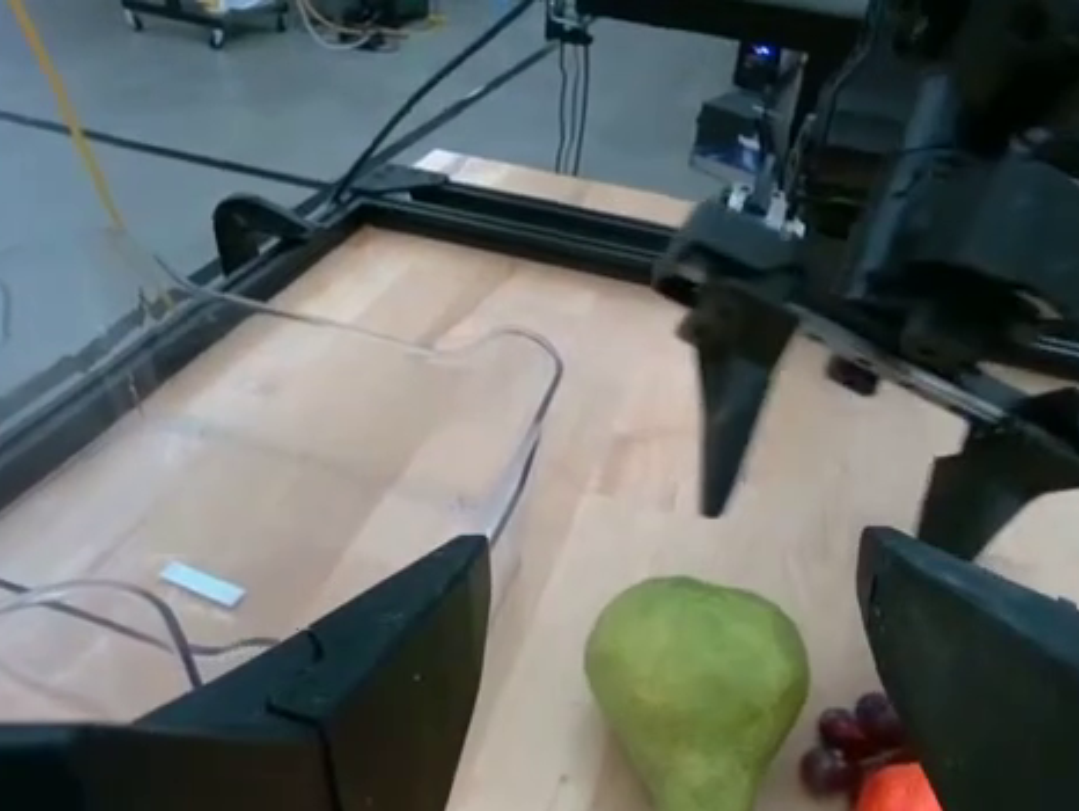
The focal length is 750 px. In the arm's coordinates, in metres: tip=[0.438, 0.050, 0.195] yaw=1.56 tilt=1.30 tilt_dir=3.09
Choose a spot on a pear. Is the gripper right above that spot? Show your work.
Pear: at (698, 691)
Where the gripper would land: below the image
Offset right in the image: about 0.037 m
Offset up in the image: about 0.071 m
Image right, in the arm's axes = (cos(yaw), sin(yaw)) = (cos(1.56), sin(1.56)) = (0.011, 1.000)
Image up, in the arm's axes = (-sin(yaw), cos(yaw)) = (-1.000, 0.011)
Move = offset right * image right + offset up * image up = 0.037 * (0.011, 1.000) + 0.071 * (-1.000, 0.011) = (-0.071, 0.038) m
Goal = tip + move = (0.438, 0.050) + (-0.071, 0.038) = (0.367, 0.088) m
Length of the move = sqrt((-0.071)^2 + 0.038^2) = 0.081 m
Lined up (within 0.02 m)? 0.081 >= 0.02, so no
